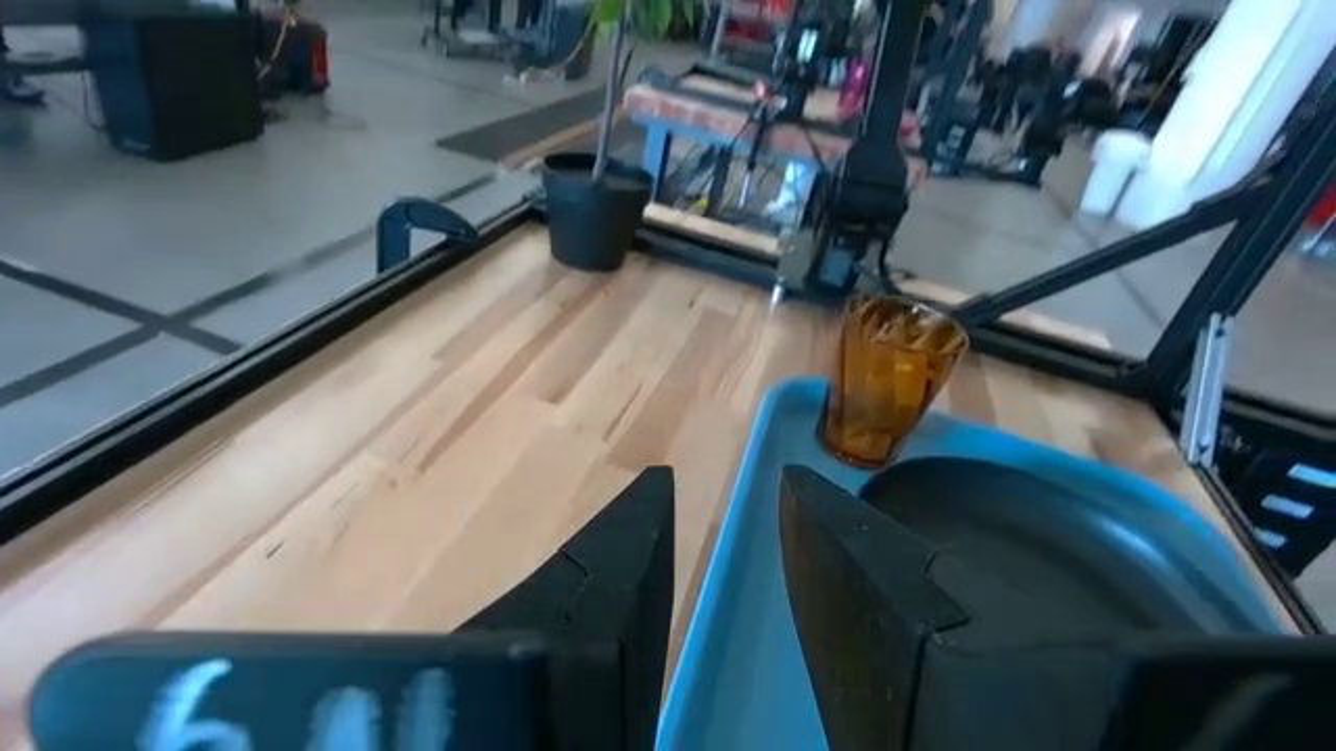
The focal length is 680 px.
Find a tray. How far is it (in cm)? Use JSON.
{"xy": [740, 706], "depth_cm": 33.2}
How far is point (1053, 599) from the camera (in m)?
0.43
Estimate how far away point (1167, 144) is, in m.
3.93
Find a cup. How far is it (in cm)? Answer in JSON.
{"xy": [902, 343], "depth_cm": 47.0}
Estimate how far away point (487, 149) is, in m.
3.78
